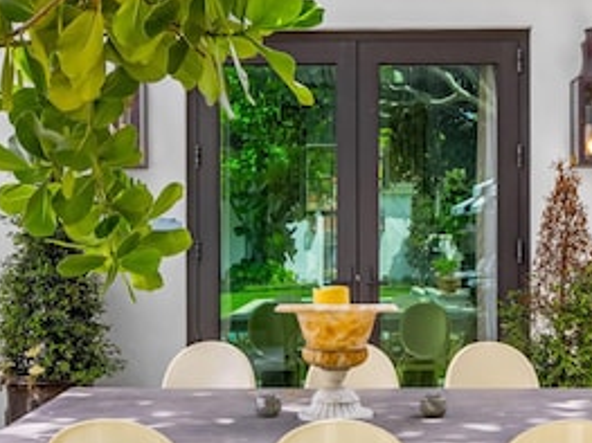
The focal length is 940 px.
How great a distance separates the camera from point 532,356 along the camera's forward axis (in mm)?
5087

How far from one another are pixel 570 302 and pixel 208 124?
231 centimetres

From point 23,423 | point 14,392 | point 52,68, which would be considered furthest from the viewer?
point 14,392

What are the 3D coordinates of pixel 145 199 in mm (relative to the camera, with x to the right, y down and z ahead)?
(-120, -17, 764)

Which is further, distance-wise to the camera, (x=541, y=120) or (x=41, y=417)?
(x=541, y=120)

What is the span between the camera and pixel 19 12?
0.63 m

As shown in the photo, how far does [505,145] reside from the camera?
5486 mm

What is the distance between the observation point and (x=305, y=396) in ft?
12.5

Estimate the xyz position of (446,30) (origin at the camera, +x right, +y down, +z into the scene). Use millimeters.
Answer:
(873, -1098, 5491)

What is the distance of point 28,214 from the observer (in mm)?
734

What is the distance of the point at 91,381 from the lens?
5.12 meters

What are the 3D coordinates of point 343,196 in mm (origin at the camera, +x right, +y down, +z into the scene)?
(277, -140, 5497)

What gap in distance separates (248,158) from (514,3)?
1780 mm

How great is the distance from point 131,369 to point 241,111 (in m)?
1.67

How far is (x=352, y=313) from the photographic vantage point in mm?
3068

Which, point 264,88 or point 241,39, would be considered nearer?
point 241,39

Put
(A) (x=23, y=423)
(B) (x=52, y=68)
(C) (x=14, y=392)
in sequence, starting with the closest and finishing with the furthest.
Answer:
1. (B) (x=52, y=68)
2. (A) (x=23, y=423)
3. (C) (x=14, y=392)

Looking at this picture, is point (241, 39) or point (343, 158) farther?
point (343, 158)

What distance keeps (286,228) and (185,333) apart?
0.87m

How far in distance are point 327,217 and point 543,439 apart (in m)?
3.21

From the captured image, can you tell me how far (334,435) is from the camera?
239cm

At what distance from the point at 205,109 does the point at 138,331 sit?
1.39 metres

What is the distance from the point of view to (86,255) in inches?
30.3
